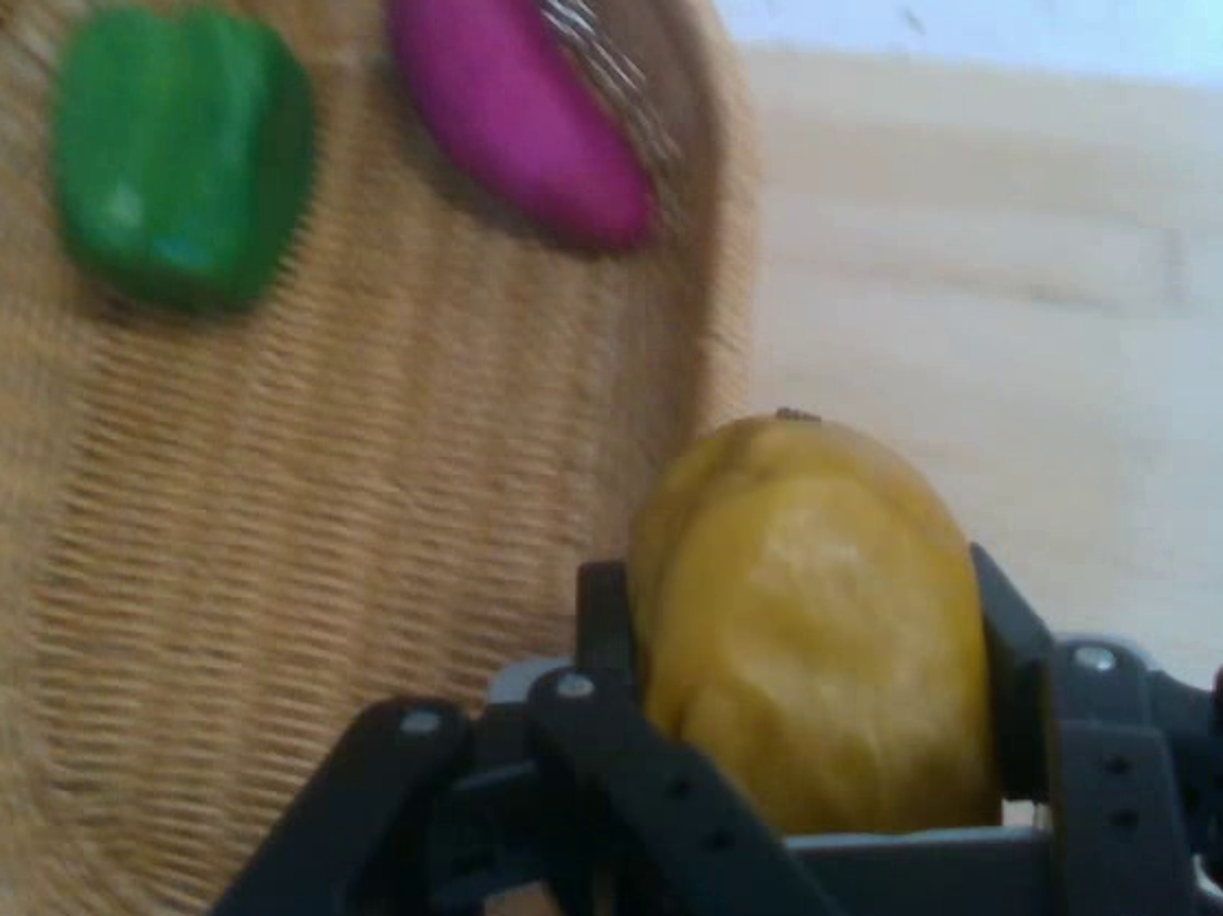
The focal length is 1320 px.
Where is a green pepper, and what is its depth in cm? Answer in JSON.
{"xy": [185, 113], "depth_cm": 37.5}
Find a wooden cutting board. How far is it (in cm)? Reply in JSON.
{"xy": [1002, 288], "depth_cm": 38.5}
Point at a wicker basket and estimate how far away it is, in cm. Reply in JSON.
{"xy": [148, 545], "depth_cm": 40.7}
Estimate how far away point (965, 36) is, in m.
0.415
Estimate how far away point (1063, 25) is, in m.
0.410
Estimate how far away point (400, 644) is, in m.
0.384
